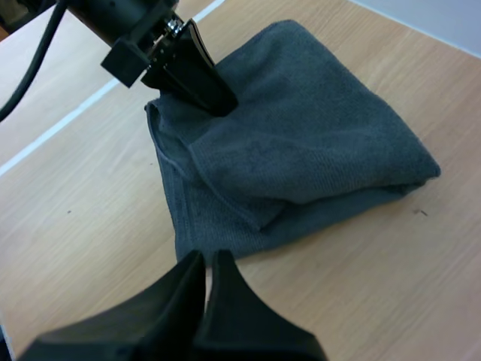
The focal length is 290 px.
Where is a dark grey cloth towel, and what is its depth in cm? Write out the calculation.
Location: (313, 150)
Edge pixels: (163, 180), (375, 95)
Span in pixels = √((375 - 163)² + (180 - 95)²) = 228 px
Physical span ≈ 17.3 cm
Distance = focal length × physical span / span in pixels = 290 × 17.3 / 228 = 22.0 cm
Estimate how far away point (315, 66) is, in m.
0.240
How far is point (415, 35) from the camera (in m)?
0.278
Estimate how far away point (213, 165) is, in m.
0.210
